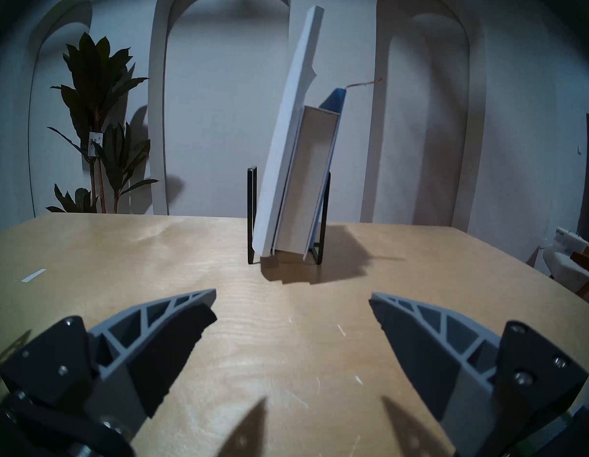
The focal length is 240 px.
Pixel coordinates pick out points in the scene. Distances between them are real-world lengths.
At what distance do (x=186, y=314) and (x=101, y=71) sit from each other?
147.7cm

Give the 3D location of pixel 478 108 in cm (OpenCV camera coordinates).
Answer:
(123.5, -80.5, 136.9)

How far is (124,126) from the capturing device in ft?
4.10

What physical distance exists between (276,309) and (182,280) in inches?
5.17

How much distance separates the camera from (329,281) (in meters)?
0.29

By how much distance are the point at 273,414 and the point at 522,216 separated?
7.222 feet

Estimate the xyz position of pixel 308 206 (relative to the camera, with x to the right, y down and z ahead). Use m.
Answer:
(0.017, -0.025, 0.272)

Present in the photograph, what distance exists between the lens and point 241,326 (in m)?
0.21

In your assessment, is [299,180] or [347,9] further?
[347,9]

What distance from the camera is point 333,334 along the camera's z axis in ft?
0.68

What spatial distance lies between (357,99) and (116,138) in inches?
53.25

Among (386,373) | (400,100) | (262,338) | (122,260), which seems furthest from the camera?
(400,100)

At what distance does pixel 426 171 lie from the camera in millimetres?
1590

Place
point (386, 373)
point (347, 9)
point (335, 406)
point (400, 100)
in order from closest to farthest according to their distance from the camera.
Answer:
point (335, 406), point (386, 373), point (347, 9), point (400, 100)

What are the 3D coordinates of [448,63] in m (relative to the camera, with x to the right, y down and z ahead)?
(1.056, -1.127, 1.373)

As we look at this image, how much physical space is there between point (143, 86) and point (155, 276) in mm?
1431

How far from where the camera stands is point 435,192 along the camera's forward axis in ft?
5.37

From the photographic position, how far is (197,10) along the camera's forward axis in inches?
48.58

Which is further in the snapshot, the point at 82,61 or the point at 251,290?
the point at 82,61

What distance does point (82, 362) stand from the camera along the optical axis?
0.155 feet

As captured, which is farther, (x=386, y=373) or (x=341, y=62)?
(x=341, y=62)

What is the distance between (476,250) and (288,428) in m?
0.43

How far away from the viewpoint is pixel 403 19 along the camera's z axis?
1288mm
